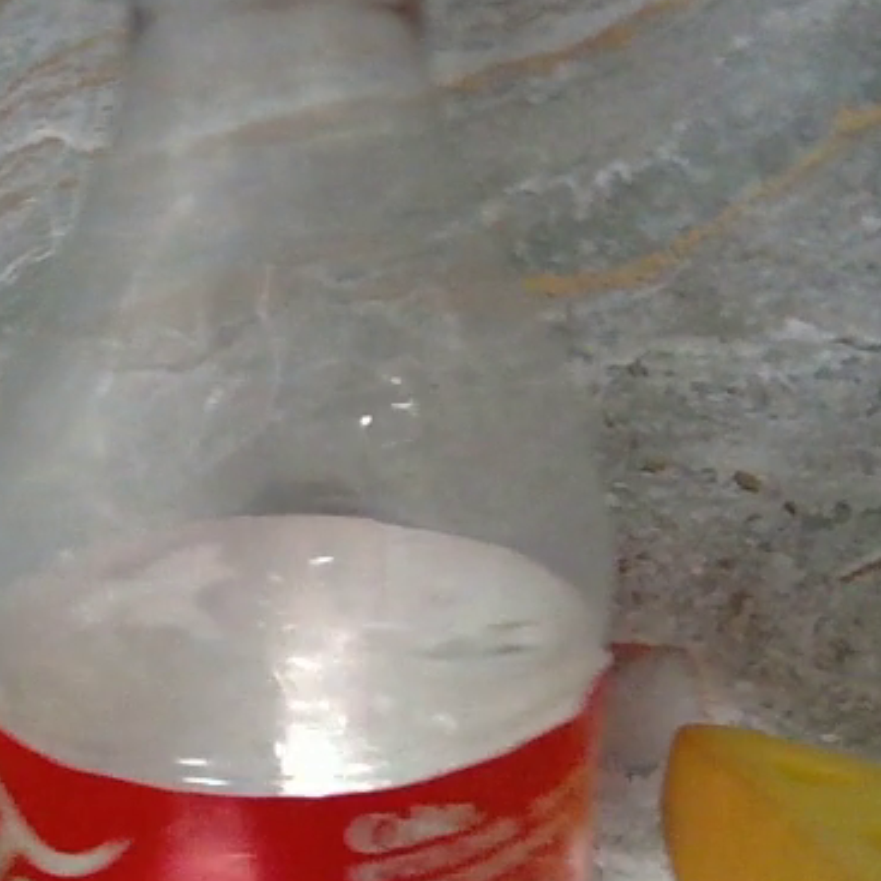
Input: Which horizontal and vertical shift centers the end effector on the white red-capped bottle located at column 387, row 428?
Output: Right 9 millimeters, up 22 millimeters
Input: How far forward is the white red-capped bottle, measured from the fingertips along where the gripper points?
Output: Around 35 millimeters
